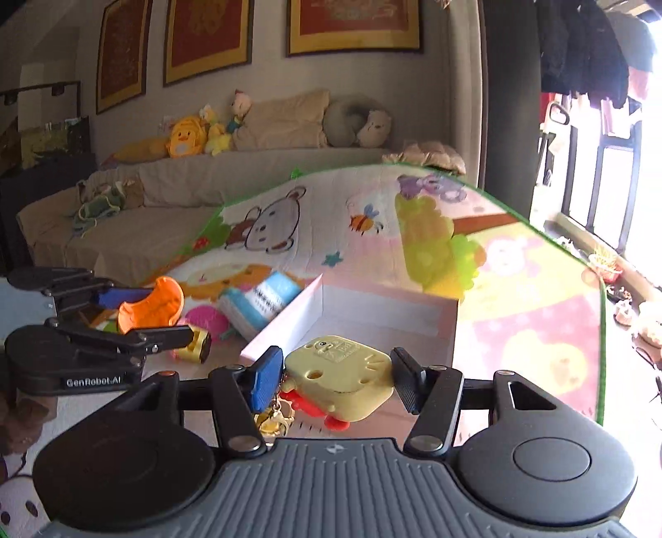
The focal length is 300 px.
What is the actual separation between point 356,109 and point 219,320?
1224 mm

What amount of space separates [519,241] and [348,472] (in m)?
0.551

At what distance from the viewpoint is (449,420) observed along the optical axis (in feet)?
0.208

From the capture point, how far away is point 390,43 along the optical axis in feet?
3.724

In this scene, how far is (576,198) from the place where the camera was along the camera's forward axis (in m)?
2.608

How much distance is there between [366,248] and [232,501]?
23.30 inches

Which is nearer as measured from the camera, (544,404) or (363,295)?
(544,404)

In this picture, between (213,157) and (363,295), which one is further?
(213,157)

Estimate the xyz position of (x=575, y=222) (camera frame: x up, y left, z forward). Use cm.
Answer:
(61.8, -261.0, 257.0)

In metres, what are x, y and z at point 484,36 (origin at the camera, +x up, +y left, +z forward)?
(0.749, -0.459, 0.644)

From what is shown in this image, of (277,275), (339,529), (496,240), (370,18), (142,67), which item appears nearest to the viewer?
(339,529)

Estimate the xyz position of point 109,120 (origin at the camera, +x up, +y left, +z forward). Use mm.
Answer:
(1256, 1789, 1710)

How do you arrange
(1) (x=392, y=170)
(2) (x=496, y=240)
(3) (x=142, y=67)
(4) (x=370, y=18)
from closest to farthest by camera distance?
(2) (x=496, y=240)
(1) (x=392, y=170)
(4) (x=370, y=18)
(3) (x=142, y=67)

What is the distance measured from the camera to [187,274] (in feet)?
1.923

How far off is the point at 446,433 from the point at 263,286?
0.348m

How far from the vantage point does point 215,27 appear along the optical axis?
1.262 meters

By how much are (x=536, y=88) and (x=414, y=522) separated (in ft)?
4.330

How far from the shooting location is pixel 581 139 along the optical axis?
226.7 cm

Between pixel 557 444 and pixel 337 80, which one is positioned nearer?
pixel 557 444

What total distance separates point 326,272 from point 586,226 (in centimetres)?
327.8

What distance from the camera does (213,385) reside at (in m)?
0.081

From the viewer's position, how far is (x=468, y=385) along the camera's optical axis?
3.39 inches

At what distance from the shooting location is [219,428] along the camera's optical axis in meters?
0.060
